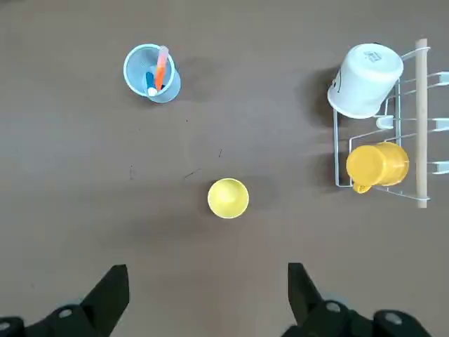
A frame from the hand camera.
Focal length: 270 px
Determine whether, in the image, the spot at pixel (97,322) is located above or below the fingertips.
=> Below.
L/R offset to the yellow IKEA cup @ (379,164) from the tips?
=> 24.6 centimetres to the right.
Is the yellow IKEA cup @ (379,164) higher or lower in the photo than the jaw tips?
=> Higher.
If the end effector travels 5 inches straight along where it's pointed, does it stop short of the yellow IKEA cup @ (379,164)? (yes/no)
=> Yes.
